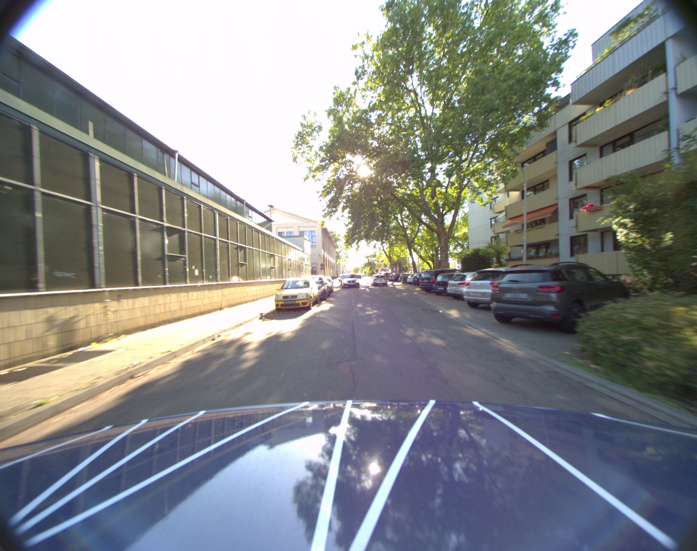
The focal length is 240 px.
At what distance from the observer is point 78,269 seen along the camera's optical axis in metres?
5.16

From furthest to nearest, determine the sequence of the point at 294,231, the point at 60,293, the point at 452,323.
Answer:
1. the point at 294,231
2. the point at 452,323
3. the point at 60,293

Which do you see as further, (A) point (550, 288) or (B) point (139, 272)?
(B) point (139, 272)

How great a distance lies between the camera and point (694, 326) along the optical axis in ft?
11.7

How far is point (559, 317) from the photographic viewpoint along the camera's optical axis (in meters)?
5.54

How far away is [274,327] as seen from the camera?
27.2ft

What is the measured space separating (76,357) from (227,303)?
6.17 metres

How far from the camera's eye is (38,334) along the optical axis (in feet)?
14.6

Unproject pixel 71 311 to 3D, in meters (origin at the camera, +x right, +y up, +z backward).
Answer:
(-5.66, -0.67, -4.97)

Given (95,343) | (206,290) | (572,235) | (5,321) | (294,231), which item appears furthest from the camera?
(294,231)

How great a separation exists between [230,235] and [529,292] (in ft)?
39.0

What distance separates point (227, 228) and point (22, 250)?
7405 millimetres

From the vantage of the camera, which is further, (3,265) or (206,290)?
(206,290)

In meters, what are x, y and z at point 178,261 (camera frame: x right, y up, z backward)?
(-5.76, 0.55, -8.24)

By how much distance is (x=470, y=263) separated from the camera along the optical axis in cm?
2851

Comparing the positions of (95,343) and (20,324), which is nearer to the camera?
(20,324)

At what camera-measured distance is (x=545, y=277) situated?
5853mm

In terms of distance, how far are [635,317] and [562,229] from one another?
18.8m

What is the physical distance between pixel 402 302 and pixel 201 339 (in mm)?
10086

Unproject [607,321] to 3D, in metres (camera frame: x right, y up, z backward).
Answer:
(4.86, -0.81, -4.63)

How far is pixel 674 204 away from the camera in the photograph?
25.6 ft

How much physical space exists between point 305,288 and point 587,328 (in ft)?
34.6

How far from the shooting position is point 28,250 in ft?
14.5
